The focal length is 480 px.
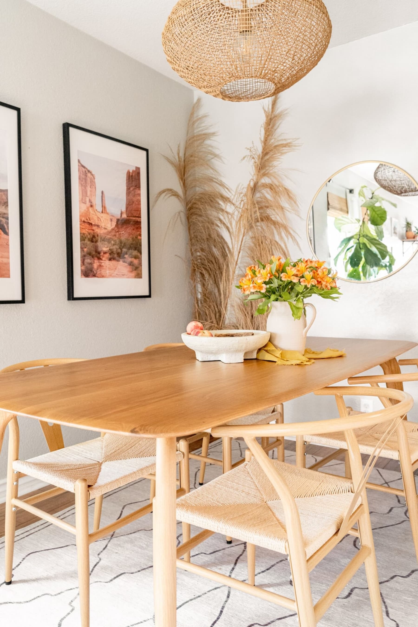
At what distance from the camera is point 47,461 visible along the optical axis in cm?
165

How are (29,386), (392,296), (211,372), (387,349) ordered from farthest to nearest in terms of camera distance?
(392,296) → (387,349) → (211,372) → (29,386)

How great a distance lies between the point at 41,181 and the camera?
2623mm

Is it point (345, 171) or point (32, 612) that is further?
point (345, 171)

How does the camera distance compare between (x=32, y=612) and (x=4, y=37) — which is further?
(x=4, y=37)

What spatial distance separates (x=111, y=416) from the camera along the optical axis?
1.02 metres

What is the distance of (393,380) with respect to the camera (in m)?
1.61

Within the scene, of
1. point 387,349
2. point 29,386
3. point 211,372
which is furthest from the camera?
point 387,349

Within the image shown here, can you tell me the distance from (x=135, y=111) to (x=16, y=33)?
91cm

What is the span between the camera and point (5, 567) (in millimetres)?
1684

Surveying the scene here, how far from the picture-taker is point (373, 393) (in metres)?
1.37

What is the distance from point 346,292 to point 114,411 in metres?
2.38

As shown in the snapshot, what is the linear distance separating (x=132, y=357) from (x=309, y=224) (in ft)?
5.77

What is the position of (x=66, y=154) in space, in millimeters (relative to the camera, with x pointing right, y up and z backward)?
(-807, 902, -2727)

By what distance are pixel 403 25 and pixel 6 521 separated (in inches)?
130

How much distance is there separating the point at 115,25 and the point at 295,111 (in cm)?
127

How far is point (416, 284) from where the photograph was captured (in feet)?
9.46

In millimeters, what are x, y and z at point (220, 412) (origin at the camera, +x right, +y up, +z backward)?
(24, -217, -1048)

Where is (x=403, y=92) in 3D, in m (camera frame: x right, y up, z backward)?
(1.17, 1.33, -2.88)

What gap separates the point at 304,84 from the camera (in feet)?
10.6

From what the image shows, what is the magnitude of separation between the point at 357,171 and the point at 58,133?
71.8 inches

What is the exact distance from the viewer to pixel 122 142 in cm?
308

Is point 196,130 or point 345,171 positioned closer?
point 345,171
